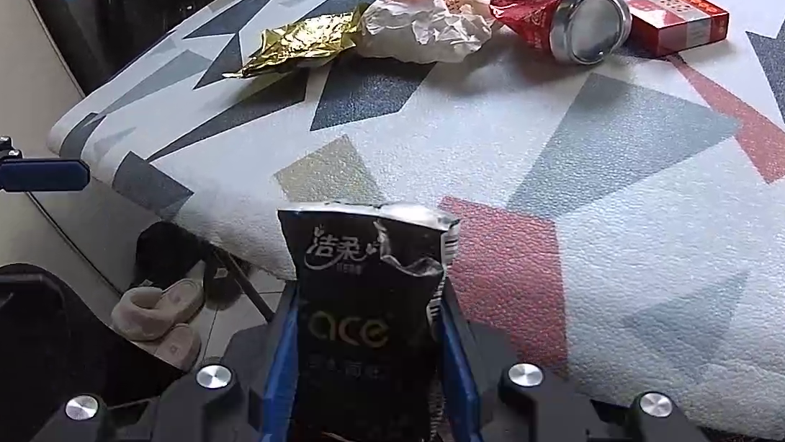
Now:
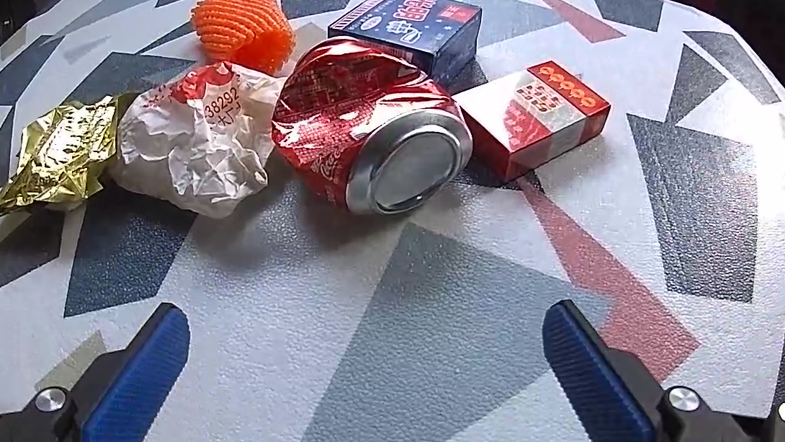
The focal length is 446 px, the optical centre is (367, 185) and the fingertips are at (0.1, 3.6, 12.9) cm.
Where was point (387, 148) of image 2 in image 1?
[575, 2]
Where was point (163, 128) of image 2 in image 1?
[404, 11]
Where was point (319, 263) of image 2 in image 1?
[526, 92]
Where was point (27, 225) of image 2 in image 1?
[269, 88]
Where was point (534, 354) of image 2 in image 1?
[691, 142]
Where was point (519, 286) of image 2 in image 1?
[676, 107]
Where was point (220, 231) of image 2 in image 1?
[447, 79]
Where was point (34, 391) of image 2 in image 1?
[272, 178]
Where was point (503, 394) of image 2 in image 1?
[671, 160]
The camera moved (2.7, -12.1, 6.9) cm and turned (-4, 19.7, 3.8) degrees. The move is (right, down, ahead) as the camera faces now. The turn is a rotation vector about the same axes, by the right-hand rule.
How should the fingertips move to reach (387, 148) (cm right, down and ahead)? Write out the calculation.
Match in image 1: (575, 2)
Lens distortion: too large to triangulate
Depth ~ 18.8 cm
Right of the camera = (x - centre x) * depth / focal length = (387 - 367) * 18.8 / 446 = 0.8 cm
Down from the camera = (y - centre y) * depth / focal length = (148 - 185) * 18.8 / 446 = -1.6 cm
Offset = (right, down, depth) - fingertips = (0.8, -1.6, 18.8) - (0.1, 3.6, 12.9) = (0.7, -5.2, 5.9) cm
Between the fingers? no
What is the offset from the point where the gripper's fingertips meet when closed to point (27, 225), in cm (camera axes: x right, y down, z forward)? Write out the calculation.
Match in image 1: (269, 88)
Lens distortion: too large to triangulate
Depth ~ 23.7 cm
Right of the camera ~ -23.1 cm
Down from the camera ~ 2.7 cm
Offset = (right, down, depth) - fingertips = (-23.1, 2.7, 23.7) - (0.1, 3.6, 12.9) = (-23.2, -0.9, 10.8) cm
Between the fingers? no
